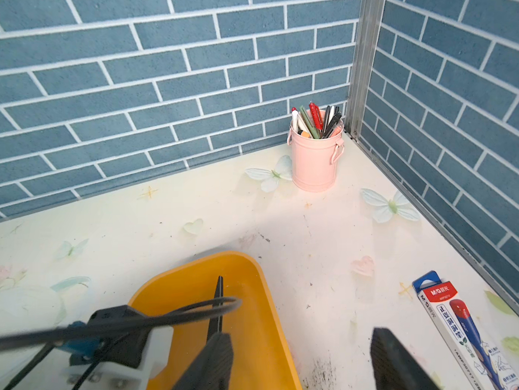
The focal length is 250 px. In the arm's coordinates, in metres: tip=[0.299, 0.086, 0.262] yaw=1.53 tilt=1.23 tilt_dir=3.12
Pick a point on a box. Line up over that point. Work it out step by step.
Box: at (262, 337)
Where the gripper would land: below the picture
Offset right in the picture ~ -0.052 m
Offset up in the picture ~ 0.076 m
Picture right, in the arm's axes = (cos(yaw), sin(yaw)) = (cos(1.53), sin(1.53)) = (0.041, 0.999)
Picture up, in the arm's axes = (-sin(yaw), cos(yaw)) = (-0.999, 0.041)
Move = offset right * picture right + offset up * picture up = -0.052 * (0.041, 0.999) + 0.076 * (-0.999, 0.041) = (-0.078, -0.049) m
New position = tip + move = (0.299, 0.086) + (-0.078, -0.049) = (0.221, 0.037) m
Length of the move = sqrt((-0.078)**2 + (-0.049)**2) = 0.092 m
Lined up before the move (within 0.02 m)? 0.092 >= 0.02, so no
